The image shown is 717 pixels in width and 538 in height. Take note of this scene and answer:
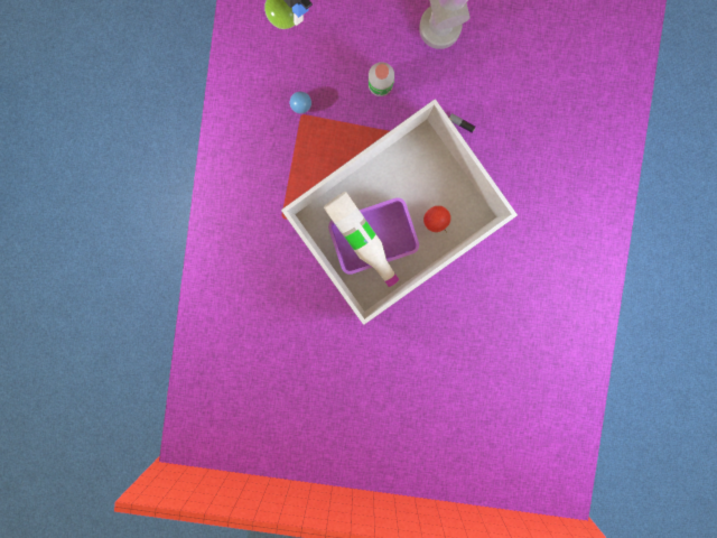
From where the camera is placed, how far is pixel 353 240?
1.459m

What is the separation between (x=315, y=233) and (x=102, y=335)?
3.475ft

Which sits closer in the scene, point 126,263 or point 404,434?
point 404,434

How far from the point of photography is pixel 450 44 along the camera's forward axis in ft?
5.107

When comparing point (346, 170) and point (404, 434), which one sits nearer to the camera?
point (346, 170)

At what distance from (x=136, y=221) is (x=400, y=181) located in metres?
1.073

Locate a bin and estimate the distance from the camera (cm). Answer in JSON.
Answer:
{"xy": [387, 228], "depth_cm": 158.6}

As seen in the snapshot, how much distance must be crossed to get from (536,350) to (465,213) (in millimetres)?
368

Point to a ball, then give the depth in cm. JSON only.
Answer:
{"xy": [300, 102], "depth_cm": 153.3}

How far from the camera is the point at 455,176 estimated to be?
1.583 meters

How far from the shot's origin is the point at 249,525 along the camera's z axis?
1363 mm

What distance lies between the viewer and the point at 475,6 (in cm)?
157.2

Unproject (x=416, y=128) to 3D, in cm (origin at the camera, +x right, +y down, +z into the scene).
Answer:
(13.6, -33.1, 158.0)

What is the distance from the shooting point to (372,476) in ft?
5.304

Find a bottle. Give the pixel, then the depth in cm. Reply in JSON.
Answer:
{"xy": [381, 79], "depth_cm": 147.2}

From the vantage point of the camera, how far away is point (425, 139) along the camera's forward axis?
1.580m

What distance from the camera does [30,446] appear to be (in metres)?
2.277

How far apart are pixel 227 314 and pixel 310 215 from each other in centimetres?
30.9

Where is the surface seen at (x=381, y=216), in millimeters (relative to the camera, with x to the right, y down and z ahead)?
(54, -123, 1585)
